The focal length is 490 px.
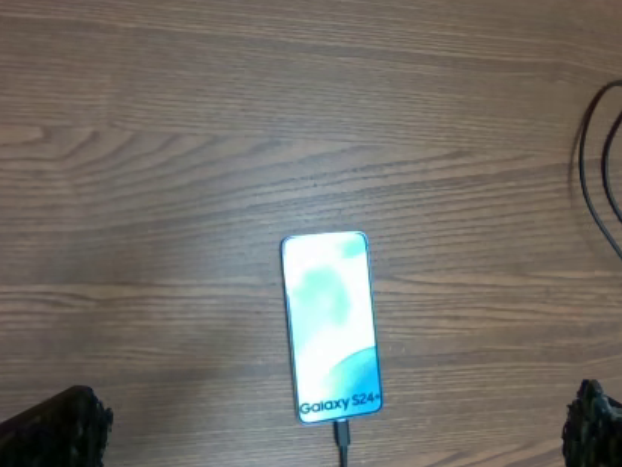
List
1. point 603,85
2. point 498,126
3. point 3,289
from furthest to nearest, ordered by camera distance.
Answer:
point 603,85 > point 498,126 > point 3,289

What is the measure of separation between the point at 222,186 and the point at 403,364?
0.224 meters

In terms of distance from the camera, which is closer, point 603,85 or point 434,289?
point 434,289

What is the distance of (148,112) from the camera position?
41.5 cm

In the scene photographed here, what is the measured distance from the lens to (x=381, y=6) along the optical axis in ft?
1.535

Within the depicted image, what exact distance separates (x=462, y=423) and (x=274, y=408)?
177 mm

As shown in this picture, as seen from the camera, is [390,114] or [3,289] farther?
[390,114]

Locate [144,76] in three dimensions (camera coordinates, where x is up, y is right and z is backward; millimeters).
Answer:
(130, -137, -417)

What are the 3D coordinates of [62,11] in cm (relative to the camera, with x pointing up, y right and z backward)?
(17.9, -20.0, -40.9)

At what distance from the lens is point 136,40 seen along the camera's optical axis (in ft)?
1.374

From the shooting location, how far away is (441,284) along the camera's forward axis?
452mm

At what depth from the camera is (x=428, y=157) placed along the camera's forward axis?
18.18 inches

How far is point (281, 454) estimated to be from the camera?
1.343 feet

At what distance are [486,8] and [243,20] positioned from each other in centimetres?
24.8

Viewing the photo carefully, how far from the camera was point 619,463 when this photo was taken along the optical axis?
0.255ft

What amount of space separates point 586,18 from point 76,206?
54.3cm

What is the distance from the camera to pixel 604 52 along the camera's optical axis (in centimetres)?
51.8

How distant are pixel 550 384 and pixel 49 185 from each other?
483mm

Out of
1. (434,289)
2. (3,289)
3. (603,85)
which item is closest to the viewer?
(3,289)

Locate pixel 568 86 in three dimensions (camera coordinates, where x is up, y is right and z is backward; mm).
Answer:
(155, 273, -503)

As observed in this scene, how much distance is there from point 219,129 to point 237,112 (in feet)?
0.071

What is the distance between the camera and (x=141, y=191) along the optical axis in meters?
0.407

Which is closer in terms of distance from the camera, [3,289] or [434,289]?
[3,289]
